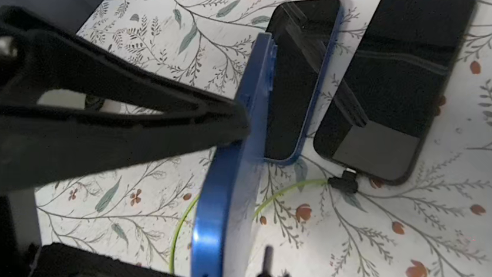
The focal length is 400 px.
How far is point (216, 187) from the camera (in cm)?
9.2
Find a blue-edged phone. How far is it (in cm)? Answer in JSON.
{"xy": [226, 204], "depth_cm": 8.9}
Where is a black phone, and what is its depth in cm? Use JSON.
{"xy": [378, 116], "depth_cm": 27.2}
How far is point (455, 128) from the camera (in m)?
0.25
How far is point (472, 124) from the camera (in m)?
0.24
